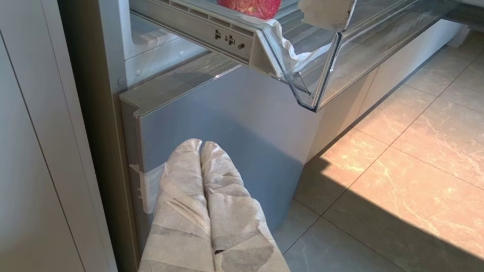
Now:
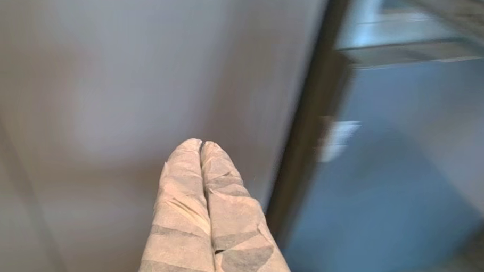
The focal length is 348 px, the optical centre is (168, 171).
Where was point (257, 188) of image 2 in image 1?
hidden
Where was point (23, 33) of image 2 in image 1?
out of view
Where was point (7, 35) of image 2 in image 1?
out of view
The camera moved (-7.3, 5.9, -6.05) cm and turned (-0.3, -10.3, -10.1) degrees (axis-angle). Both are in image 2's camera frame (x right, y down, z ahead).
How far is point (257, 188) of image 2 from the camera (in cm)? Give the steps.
In image 1: hidden, so can't triangulate
Estimated depth ≈ 80.0 cm
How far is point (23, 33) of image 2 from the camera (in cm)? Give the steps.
In image 1: out of view, so can't triangulate
Estimated depth ≈ 45.3 cm
